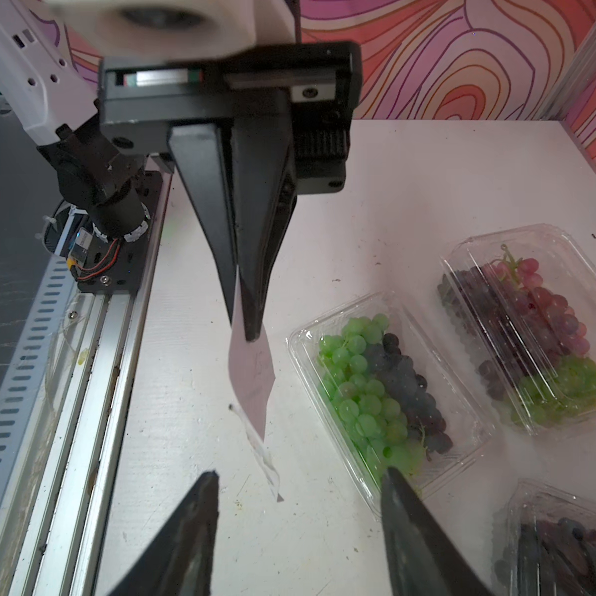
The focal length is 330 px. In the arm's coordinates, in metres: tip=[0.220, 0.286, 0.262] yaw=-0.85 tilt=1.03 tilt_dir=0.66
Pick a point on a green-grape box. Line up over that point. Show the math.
Green-grape box: at (379, 393)
Going straight down, the gripper lands at: (276, 511)
Gap right in the picture ≈ 0.091 m
Gap up in the picture ≈ 0.089 m
Picture right, in the arm's axes = (cos(yaw), sin(yaw)) = (cos(-0.85), sin(-0.85)) = (0.660, -0.751)
Picture up, in the arm's axes = (-sin(yaw), cos(yaw)) = (0.751, 0.660)
Move = gap right × picture right + gap up × picture up = 0.091 × (0.660, -0.751) + 0.089 × (0.751, 0.660) = (0.127, -0.010) m
Target = tip + move = (0.220, 0.286) + (0.127, -0.010) = (0.347, 0.276) m
Distance to move = √(0.127² + (-0.010)²) = 0.127 m
Lined up before moving (within 0.02 m)? 0.127 ≥ 0.02, so no
